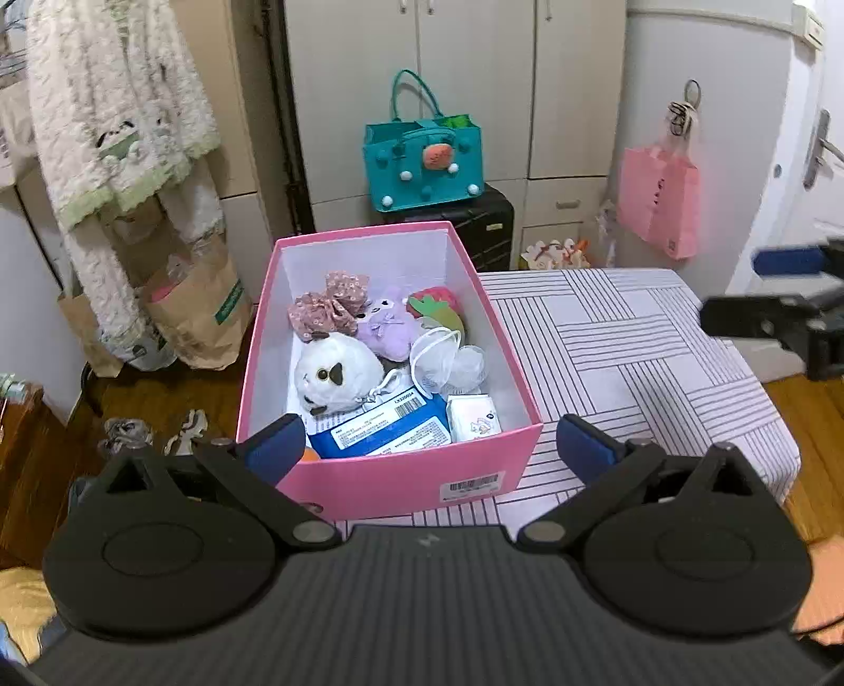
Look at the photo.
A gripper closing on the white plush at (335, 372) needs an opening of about eight centimetres.
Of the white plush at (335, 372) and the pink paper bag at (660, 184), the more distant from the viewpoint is the pink paper bag.
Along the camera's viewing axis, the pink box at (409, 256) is forty-six centimetres out.
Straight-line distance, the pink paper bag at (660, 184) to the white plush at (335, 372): one hundred five centimetres.
